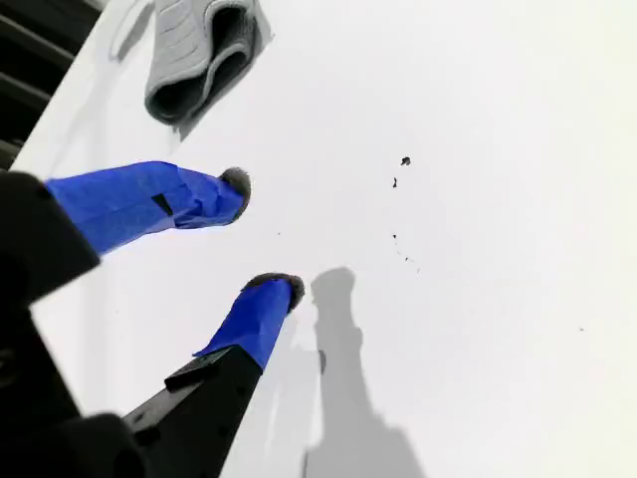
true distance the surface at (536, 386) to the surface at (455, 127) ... 87 mm
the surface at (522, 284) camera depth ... 127 mm
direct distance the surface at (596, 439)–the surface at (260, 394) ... 119 mm
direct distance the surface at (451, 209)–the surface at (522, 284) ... 34 mm
